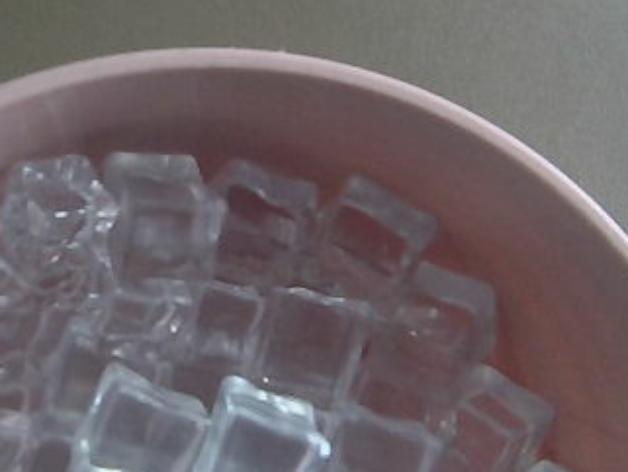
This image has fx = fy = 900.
- range to the spot at (x=403, y=153): 183 mm
- farther of the spot at (x=542, y=116) and the spot at (x=382, y=367): the spot at (x=542, y=116)
- distance from camera to the spot at (x=460, y=371): 214 mm
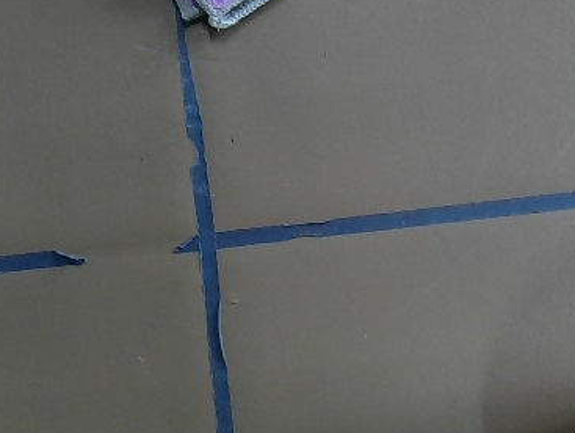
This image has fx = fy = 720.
- range to the spot at (x=505, y=149): 427 mm
- distance from camera to the spot at (x=505, y=105): 429 mm
